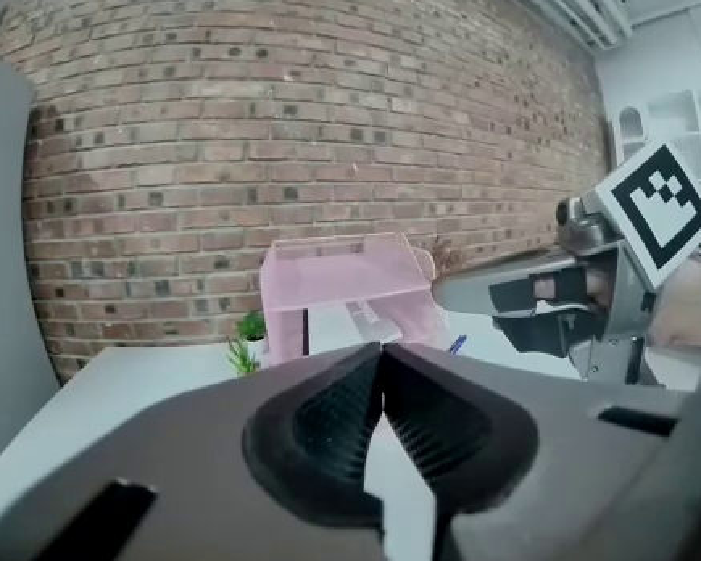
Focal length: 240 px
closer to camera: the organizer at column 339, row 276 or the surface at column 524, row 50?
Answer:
organizer at column 339, row 276
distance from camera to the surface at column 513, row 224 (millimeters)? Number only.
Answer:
917
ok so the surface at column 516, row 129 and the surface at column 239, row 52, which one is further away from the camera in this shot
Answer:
surface at column 516, row 129
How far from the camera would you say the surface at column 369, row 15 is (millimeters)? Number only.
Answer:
506
